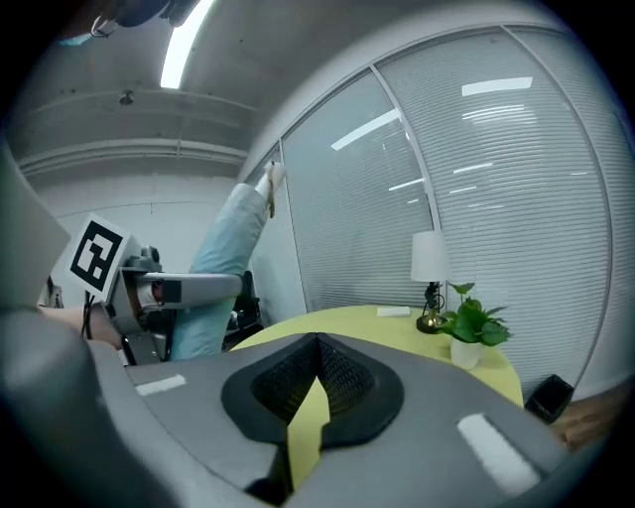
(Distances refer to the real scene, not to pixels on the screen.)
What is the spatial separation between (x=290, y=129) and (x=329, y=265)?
138.9 centimetres

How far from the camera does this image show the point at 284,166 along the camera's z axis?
134.0 centimetres

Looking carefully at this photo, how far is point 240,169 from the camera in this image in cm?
206.9

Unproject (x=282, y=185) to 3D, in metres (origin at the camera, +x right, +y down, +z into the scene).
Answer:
(-0.353, -0.710, 1.396)

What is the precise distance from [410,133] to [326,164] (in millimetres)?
594

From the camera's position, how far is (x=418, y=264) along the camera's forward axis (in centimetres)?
48.1

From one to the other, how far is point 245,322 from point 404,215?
1899 millimetres

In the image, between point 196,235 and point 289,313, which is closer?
point 289,313

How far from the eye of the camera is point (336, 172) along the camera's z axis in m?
0.964

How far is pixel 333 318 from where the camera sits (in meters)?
0.763

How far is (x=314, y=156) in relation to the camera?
1082 mm

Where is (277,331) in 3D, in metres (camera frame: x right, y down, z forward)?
(-0.204, 0.385, 0.701)

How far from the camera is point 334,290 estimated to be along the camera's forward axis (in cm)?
109.7

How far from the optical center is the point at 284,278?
1543 millimetres

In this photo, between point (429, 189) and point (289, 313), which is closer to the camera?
point (429, 189)

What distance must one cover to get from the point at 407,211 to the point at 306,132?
1108mm

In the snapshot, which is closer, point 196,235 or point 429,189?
point 429,189

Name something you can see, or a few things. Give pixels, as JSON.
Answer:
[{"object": "umbrella", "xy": [229, 253]}]
